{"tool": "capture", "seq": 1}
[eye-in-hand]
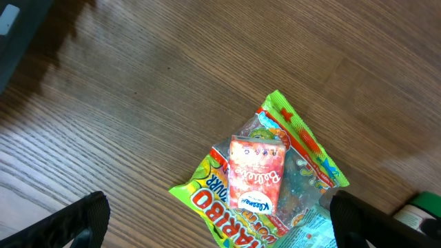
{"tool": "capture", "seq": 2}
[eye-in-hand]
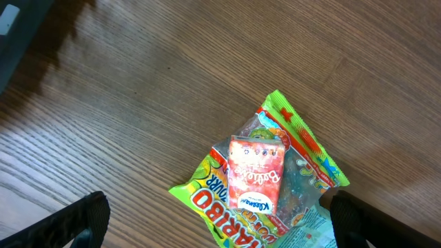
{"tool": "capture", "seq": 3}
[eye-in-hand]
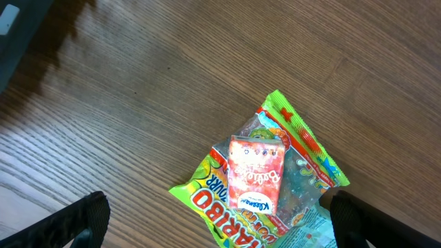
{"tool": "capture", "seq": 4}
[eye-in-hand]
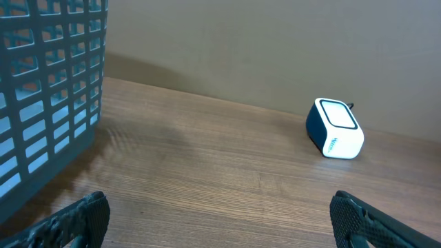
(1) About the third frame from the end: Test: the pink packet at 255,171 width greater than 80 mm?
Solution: no
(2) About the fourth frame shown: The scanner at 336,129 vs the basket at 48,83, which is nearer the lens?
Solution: The scanner at 336,129 and the basket at 48,83 differ in depth, and the closer of them is the basket.
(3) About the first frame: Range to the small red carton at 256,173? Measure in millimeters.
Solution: The small red carton at 256,173 lies at roughly 214 mm from the camera.
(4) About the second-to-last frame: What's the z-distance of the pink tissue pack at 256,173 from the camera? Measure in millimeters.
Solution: By my estimate, the pink tissue pack at 256,173 is 210 mm from the camera.
